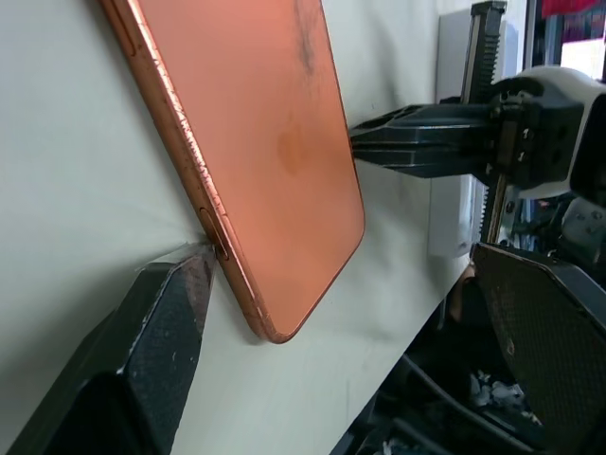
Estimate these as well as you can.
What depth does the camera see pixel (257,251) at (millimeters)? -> 102
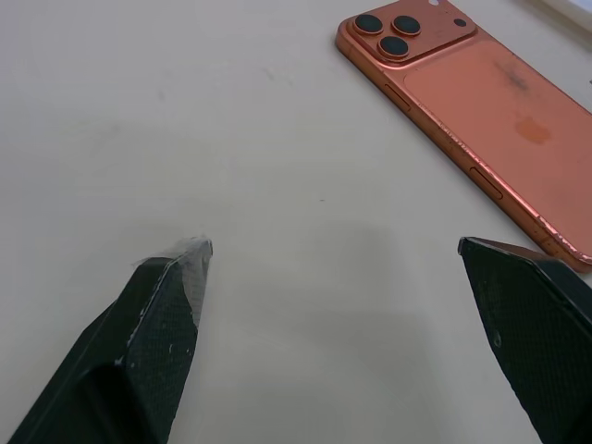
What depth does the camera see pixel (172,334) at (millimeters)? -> 71
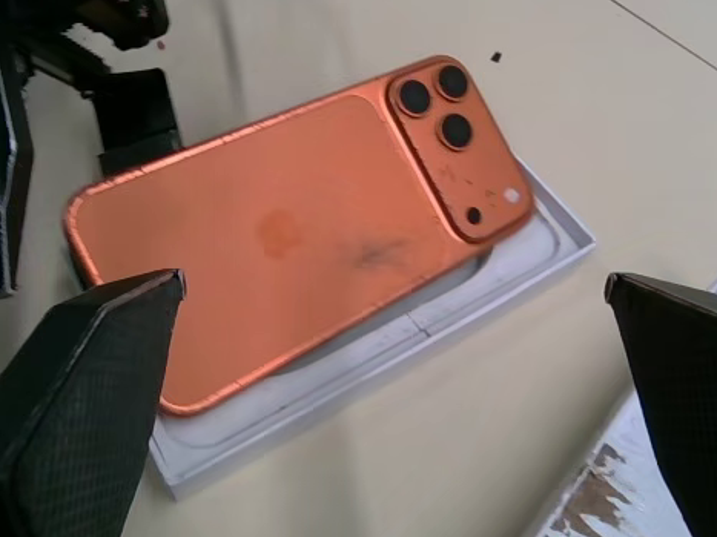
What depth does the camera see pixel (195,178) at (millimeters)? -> 214
